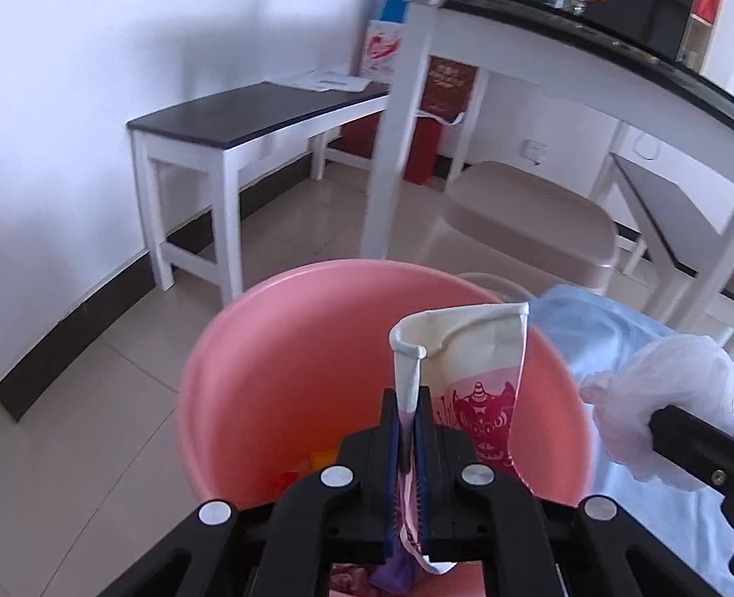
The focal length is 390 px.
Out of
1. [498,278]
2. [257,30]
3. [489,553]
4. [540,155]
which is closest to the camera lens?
[489,553]

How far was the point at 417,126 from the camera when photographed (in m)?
1.56

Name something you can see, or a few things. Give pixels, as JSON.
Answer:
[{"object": "pale tiled floor", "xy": [64, 384]}]

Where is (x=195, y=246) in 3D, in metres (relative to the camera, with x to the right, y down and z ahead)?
(-0.513, -0.153, 1.090)

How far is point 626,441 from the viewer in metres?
0.12

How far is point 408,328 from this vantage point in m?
0.12

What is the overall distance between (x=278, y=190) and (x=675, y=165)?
66.88 inches

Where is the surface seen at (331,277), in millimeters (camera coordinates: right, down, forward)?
(-24, -15, 269)

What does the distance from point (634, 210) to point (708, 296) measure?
0.48 m

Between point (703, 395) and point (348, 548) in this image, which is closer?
point (348, 548)

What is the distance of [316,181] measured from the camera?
5.302 ft

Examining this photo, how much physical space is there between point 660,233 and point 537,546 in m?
0.87

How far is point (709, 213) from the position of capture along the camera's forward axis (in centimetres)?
131.5

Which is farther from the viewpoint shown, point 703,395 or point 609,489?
point 609,489

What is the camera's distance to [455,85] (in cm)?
140.3

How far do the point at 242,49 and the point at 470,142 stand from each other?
1123 millimetres

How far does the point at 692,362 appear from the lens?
106 millimetres

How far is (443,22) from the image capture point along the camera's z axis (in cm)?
45.5
